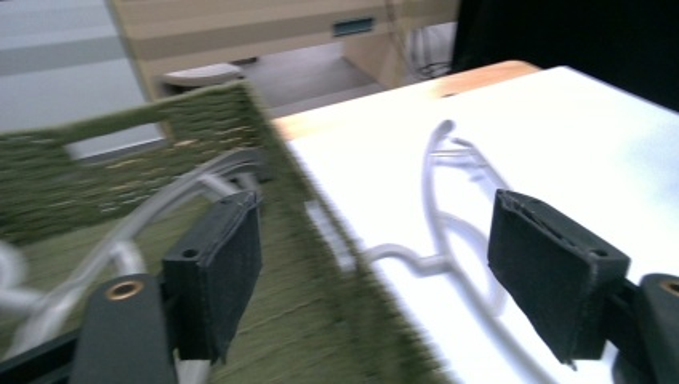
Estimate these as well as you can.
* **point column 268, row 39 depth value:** 56in
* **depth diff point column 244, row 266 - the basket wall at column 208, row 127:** -10in
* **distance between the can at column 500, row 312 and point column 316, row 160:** not found
